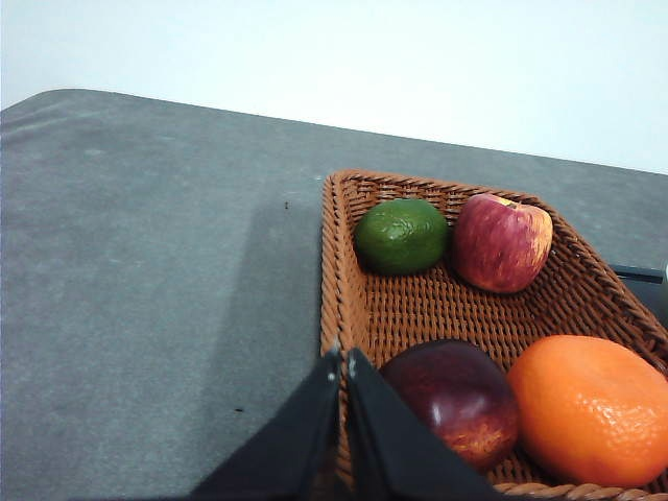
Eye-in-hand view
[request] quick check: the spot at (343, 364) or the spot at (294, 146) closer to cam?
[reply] the spot at (343, 364)
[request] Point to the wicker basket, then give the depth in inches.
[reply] (336, 271), 10.6 inches
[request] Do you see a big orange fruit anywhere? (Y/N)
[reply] Y
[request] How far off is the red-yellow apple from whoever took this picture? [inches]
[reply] around 13.1 inches
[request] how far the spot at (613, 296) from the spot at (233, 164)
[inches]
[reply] around 15.8 inches
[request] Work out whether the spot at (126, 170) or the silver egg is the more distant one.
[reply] I can't see the silver egg here.
